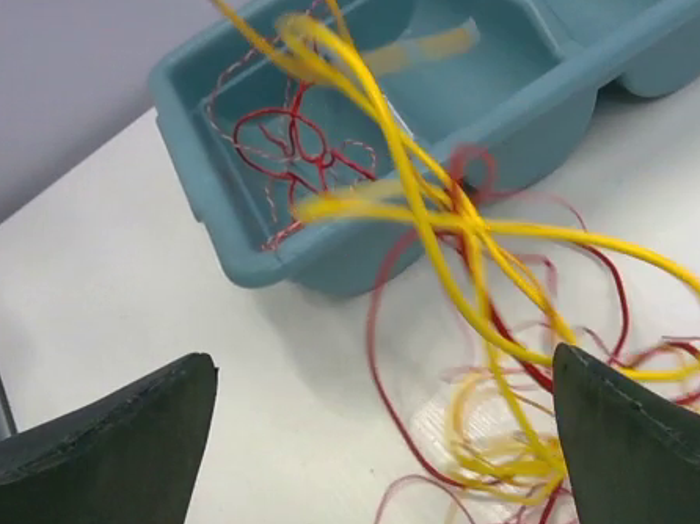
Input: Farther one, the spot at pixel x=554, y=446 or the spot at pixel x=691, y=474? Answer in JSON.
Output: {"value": "spot at pixel x=554, y=446"}
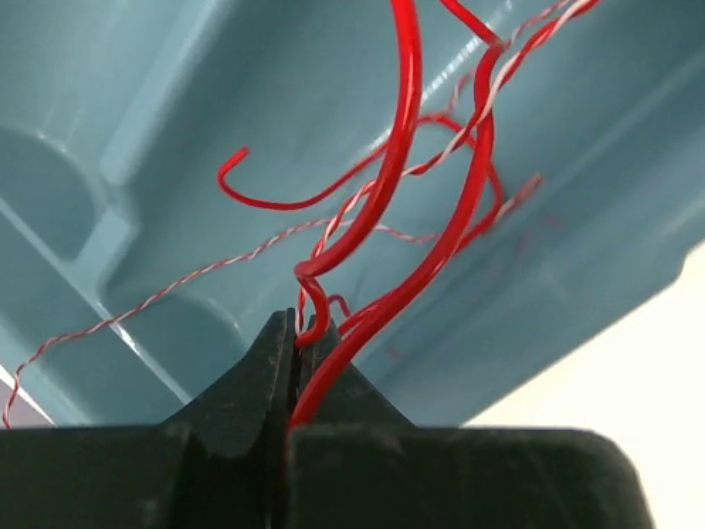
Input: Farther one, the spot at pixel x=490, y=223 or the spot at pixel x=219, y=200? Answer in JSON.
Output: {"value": "spot at pixel x=219, y=200"}
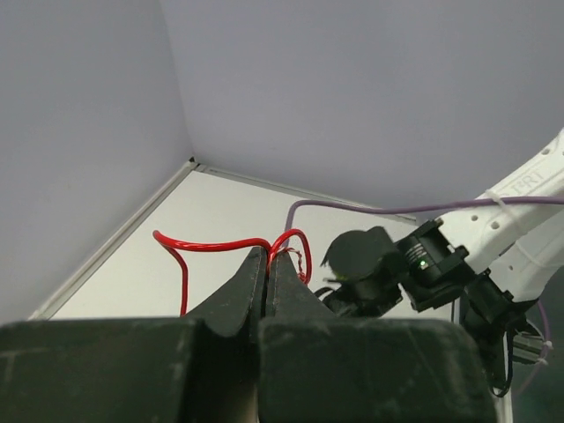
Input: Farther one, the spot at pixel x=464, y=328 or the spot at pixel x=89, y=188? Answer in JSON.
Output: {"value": "spot at pixel x=89, y=188"}
